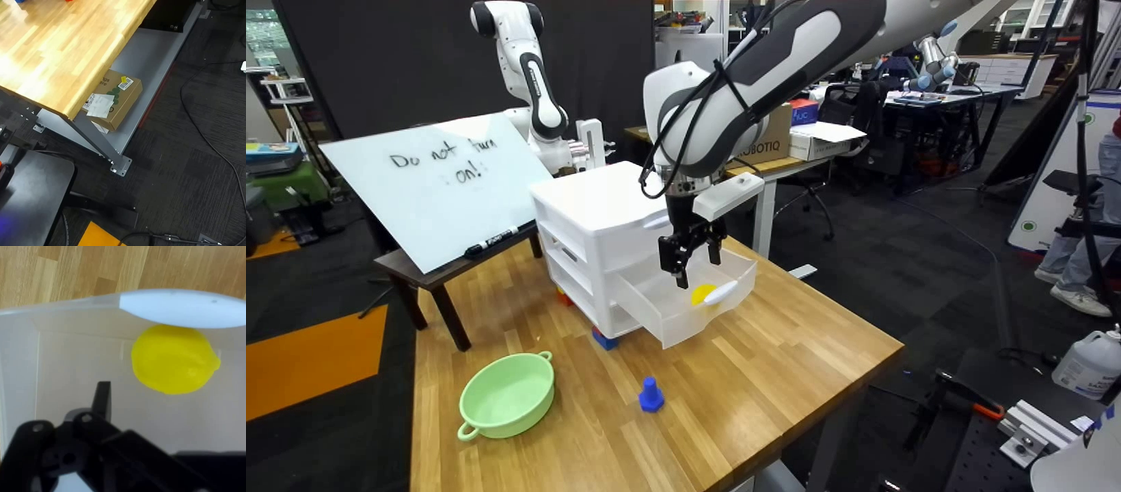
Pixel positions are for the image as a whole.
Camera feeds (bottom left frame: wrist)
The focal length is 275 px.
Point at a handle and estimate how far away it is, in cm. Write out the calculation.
Location: (190, 309)
Opposite edges: (189, 327), (193, 291)
Span in pixels = sqrt((193 - 189)^2 + (327 - 291)^2) = 36 px
Actual span: about 2.0 cm
Distance = focal length * actual span / span in pixels = 275 * 2.0 / 36 = 15.3 cm
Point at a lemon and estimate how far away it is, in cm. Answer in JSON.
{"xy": [173, 360], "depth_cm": 20.0}
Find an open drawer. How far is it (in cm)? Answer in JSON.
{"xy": [68, 379], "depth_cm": 23.9}
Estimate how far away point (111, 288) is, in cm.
35.9
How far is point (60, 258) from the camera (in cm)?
35.3
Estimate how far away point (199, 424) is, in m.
0.244
